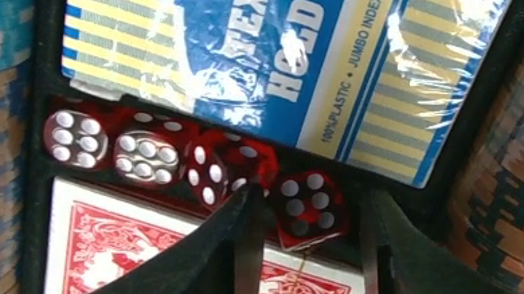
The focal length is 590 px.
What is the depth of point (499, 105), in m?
0.127
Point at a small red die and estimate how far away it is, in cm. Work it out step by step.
Pixel: (152, 145)
Opposite edges: (116, 141), (185, 158)
Size in pixels = √((185 - 116)² + (158 - 141)²) = 71 px
Physical size ≈ 1.7 cm
Distance = focal length · physical size / size in pixels = 590 · 1.7 / 71 = 14.1 cm
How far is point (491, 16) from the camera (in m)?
0.121
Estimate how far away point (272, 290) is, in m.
0.165
